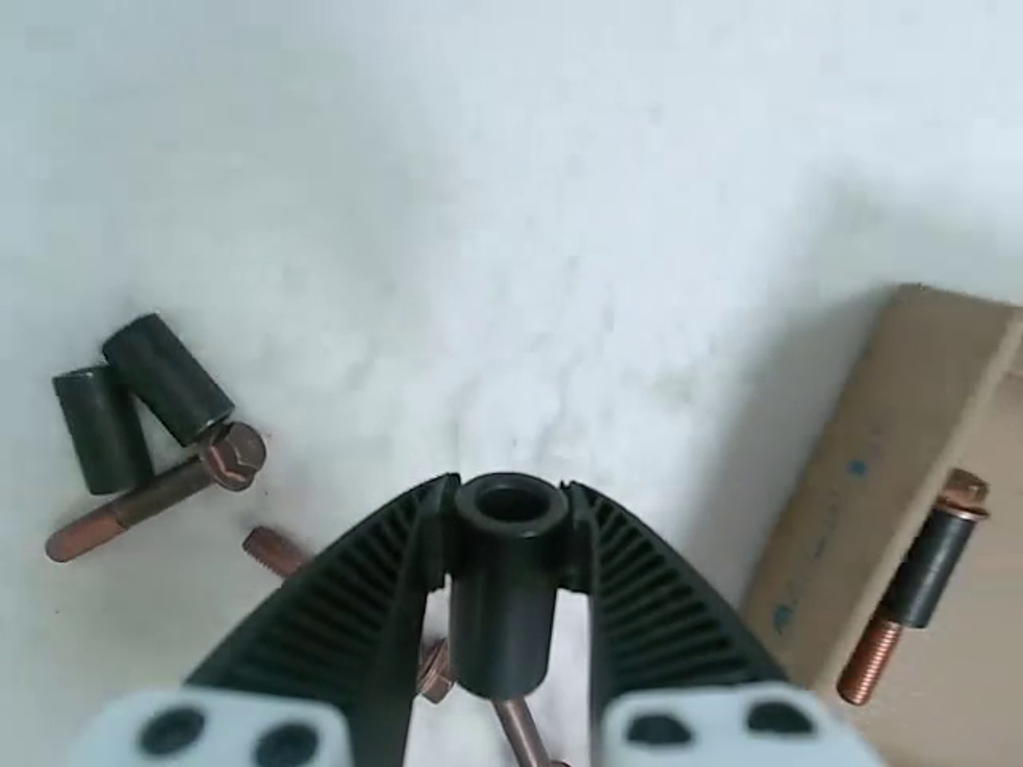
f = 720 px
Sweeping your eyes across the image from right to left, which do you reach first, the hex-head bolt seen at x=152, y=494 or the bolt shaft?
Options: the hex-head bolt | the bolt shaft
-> the bolt shaft
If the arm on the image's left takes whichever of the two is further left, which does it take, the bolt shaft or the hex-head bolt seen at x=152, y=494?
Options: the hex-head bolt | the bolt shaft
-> the hex-head bolt
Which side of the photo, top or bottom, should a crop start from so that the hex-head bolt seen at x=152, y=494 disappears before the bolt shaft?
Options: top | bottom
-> top
